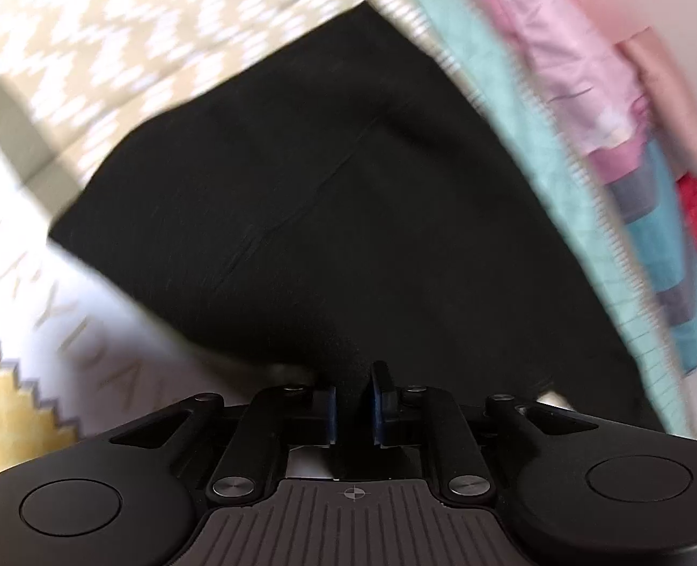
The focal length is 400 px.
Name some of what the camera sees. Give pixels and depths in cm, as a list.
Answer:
- white sheet [30, 285]: 10.8 cm
- chevron bedspread [121, 16]: 14.3 cm

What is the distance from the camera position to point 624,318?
0.376m

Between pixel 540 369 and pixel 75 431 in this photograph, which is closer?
pixel 75 431

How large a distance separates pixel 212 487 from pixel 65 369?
88 millimetres

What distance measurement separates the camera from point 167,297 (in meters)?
0.137

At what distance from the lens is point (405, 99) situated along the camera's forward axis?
22.2cm

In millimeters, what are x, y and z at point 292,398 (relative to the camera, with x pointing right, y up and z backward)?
(-15, -30, -100)

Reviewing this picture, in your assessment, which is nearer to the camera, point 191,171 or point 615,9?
point 191,171

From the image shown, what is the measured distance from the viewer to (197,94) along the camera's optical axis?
165 millimetres

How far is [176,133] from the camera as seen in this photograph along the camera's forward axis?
6.07 inches

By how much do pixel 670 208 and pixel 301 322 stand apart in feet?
3.713

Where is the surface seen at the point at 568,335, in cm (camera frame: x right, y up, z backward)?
(18.5, -4.5, -30.0)

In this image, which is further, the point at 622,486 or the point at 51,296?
the point at 51,296

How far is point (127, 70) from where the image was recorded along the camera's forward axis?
0.144 m

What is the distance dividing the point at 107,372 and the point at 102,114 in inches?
4.18

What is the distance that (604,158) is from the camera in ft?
2.327

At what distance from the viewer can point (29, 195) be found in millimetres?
112

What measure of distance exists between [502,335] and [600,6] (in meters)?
1.329
